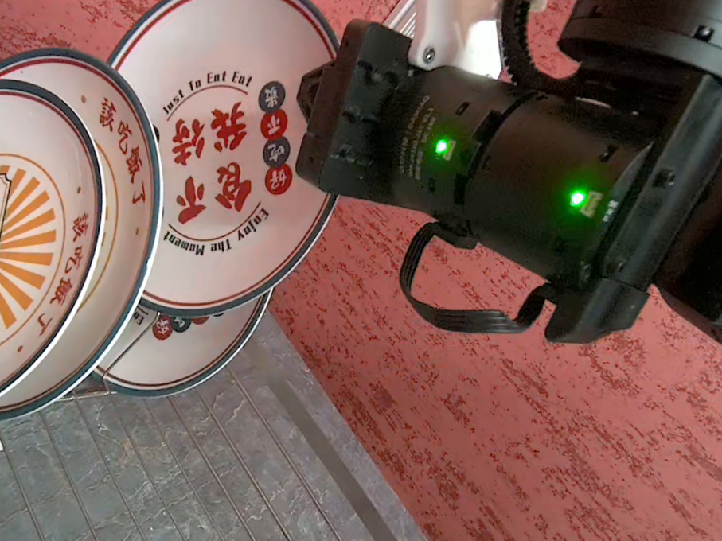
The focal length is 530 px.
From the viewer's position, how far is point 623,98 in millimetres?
188

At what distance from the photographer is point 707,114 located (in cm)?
17.0

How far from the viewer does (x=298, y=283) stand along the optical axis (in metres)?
0.833

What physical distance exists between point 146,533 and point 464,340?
483 mm

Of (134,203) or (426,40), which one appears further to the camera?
(134,203)

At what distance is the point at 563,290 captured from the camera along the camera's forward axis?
19.2cm

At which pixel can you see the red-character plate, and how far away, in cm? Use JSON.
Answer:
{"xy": [225, 169], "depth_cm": 34.4}

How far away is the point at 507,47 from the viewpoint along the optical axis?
0.239 metres

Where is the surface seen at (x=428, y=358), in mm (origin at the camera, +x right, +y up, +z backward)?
(85, -113, -740)

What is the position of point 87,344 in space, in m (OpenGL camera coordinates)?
(-0.134, -0.033, -0.243)

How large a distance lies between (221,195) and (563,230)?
22.7 cm

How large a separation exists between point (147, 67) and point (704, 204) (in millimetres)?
320

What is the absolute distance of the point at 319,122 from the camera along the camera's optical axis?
23.9cm

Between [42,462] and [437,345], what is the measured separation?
1.711 feet

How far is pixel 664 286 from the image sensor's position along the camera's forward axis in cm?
18.9

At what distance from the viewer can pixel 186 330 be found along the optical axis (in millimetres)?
366

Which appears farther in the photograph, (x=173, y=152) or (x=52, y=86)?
(x=173, y=152)

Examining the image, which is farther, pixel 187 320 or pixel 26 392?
pixel 187 320
